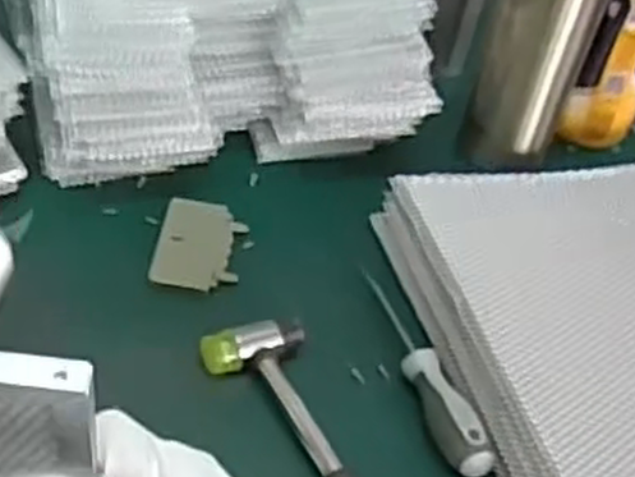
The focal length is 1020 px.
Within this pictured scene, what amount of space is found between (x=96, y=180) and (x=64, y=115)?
2.79 inches

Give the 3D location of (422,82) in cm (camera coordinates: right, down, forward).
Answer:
(7.0, -10.7, 73.1)

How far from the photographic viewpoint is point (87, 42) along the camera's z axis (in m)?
0.66

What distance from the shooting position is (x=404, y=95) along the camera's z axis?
72.9cm

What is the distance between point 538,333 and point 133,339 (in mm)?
273

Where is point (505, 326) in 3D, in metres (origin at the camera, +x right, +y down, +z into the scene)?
(0.124, 0.060, 0.701)

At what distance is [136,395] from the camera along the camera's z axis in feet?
1.93

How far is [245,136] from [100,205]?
13.7 cm

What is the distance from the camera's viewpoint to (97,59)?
663mm

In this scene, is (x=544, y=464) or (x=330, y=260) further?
(x=330, y=260)

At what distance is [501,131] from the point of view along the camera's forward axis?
802mm

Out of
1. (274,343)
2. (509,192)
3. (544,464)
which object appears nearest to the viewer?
(544,464)

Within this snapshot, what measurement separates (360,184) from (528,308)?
0.16 m

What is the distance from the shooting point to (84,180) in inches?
28.54

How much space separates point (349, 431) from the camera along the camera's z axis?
1.983 feet

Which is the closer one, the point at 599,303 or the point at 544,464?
the point at 544,464

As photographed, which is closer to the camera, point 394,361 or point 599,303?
point 394,361

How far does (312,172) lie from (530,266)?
17.6 centimetres

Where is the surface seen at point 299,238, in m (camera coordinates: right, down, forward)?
(-0.013, 0.000, 0.717)

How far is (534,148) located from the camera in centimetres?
81.4

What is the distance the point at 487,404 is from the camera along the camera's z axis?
587 millimetres

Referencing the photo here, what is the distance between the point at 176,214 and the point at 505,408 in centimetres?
26.4

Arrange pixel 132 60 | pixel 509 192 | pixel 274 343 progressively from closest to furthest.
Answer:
1. pixel 274 343
2. pixel 132 60
3. pixel 509 192
